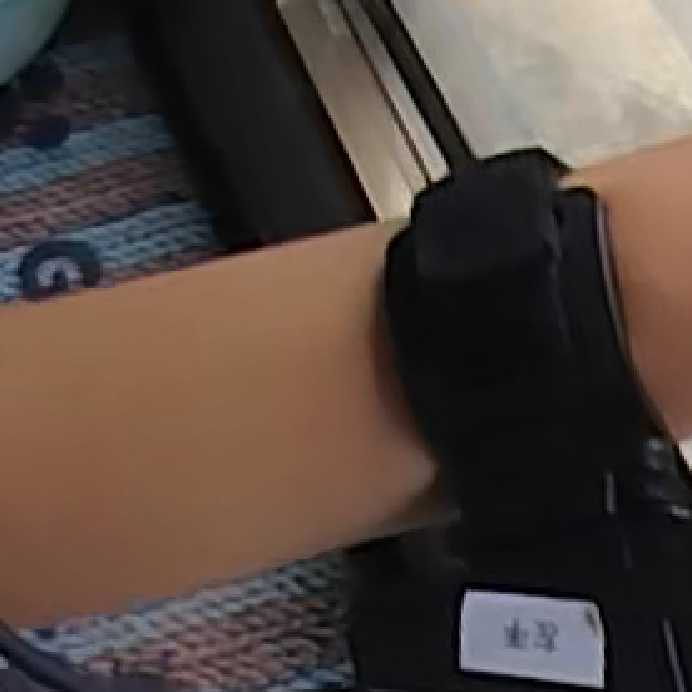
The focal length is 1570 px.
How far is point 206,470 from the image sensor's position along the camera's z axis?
0.271m

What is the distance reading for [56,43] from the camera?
911mm

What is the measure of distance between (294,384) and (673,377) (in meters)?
0.060

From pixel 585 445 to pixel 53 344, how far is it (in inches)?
3.85

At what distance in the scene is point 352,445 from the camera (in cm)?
26.2

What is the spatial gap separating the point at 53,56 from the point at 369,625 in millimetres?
390

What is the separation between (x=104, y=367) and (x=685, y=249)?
0.345 ft

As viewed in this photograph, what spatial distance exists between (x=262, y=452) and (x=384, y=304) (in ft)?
0.111

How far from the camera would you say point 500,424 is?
10.17 inches

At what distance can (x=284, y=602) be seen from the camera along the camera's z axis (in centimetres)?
72.8

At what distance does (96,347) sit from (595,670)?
4.08 inches

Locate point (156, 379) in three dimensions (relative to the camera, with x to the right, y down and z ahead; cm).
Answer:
(-3.4, 0.6, 27.9)

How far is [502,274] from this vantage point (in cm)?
23.8

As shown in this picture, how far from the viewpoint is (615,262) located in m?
0.245

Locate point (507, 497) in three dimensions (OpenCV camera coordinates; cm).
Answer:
(2.7, 2.5, 27.2)

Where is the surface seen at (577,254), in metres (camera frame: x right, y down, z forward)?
(0.035, -0.014, 0.245)

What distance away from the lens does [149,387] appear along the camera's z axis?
0.915 ft

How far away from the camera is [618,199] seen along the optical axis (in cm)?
25.0
